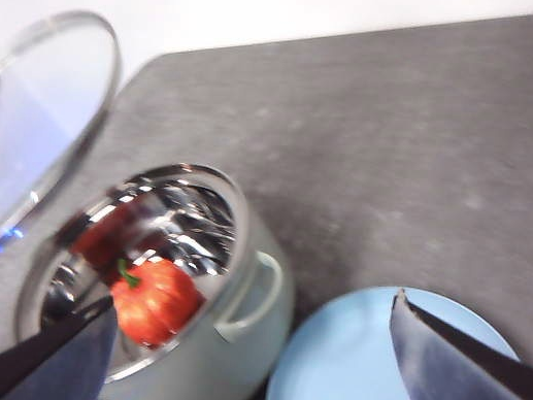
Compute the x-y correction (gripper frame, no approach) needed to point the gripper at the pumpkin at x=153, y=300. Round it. left by 4 in; down by 6 in
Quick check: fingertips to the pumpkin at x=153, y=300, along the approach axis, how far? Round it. 9 in
